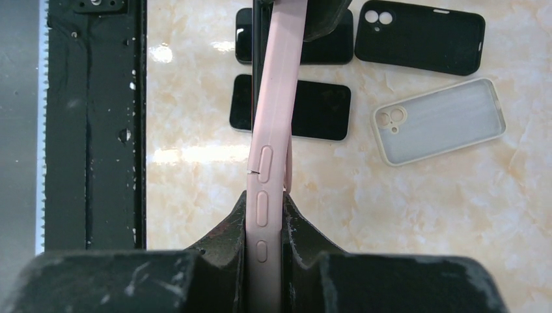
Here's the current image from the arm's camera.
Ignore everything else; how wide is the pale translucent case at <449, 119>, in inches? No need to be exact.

The real-world width of the pale translucent case at <449, 119> is close to 3 inches.

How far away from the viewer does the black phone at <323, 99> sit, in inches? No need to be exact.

The range from the camera to the black phone at <323, 99> is 14 inches.

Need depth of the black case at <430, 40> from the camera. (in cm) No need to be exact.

The camera sees the black case at <430, 40> at a depth of 35 centimetres.

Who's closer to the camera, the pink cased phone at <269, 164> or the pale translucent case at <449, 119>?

In the comparison between the pink cased phone at <269, 164> and the pale translucent case at <449, 119>, the closer to the camera is the pink cased phone.

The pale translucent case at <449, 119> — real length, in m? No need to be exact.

The maximum extent of the pale translucent case at <449, 119> is roughly 0.16 metres.

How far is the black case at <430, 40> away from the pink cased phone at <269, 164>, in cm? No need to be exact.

The pink cased phone at <269, 164> lies at a distance from the black case at <430, 40> of about 36 centimetres.

